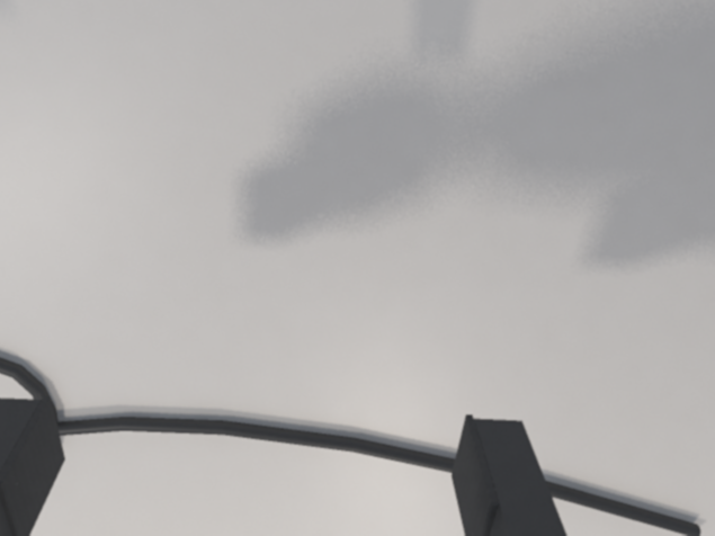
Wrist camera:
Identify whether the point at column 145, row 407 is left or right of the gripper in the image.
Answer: left
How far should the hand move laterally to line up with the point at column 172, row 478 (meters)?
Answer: 0.050 to the left
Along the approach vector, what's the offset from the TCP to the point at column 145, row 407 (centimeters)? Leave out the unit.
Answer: 7.2
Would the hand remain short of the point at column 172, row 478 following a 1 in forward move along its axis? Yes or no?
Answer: Yes
